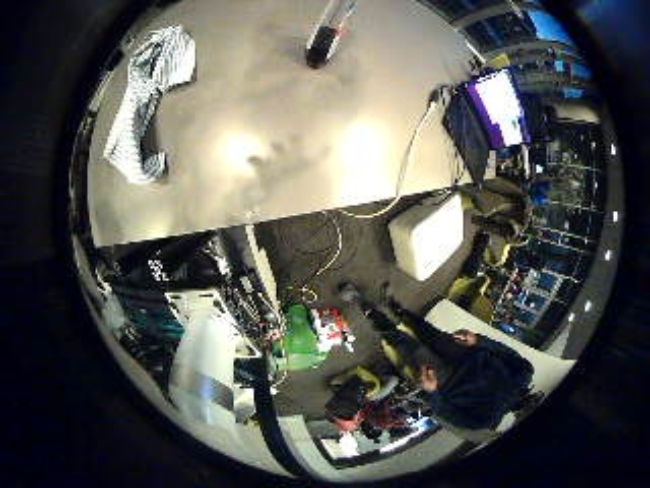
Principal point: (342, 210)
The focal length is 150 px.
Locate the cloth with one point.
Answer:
(147,102)

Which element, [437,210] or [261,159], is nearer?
[261,159]

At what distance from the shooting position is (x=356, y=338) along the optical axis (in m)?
1.221

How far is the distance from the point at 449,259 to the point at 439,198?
105.8 centimetres

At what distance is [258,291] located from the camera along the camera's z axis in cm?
53.3

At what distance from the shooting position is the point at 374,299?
4.003ft

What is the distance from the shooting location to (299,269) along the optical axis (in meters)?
0.931

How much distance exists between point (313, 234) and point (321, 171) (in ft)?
2.419

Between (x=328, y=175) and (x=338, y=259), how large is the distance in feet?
2.856

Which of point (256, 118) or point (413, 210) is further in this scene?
point (413, 210)

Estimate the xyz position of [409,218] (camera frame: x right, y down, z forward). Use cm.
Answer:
(42.6, 10.4, 98.3)

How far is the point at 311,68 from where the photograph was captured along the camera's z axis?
0.234 m

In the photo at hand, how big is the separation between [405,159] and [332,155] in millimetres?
179

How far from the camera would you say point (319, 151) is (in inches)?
10.41

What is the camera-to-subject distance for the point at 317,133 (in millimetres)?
259

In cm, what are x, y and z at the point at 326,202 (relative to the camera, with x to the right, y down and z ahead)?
(-3.7, -0.2, 28.0)

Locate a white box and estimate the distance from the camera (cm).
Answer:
(427, 234), 89.2 cm

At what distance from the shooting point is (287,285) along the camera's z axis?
2.974 feet

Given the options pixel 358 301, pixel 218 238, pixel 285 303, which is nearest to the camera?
pixel 218 238
